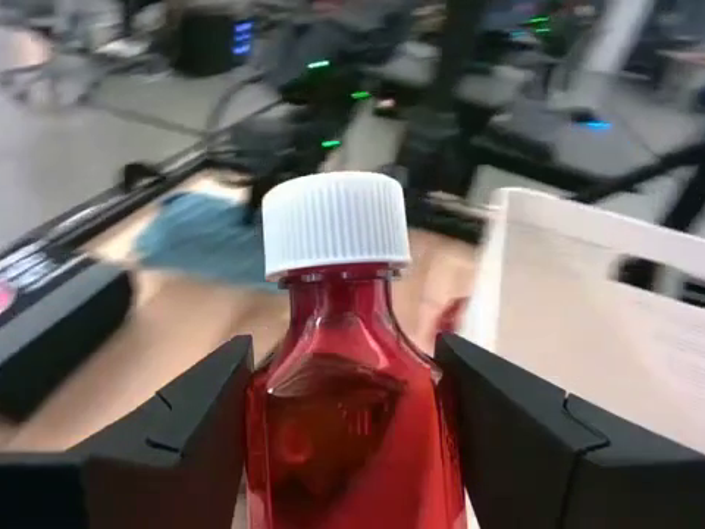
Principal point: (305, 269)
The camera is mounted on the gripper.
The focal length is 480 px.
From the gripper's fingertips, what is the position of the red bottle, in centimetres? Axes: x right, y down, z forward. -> (-0.2, 1.2, -2.9)
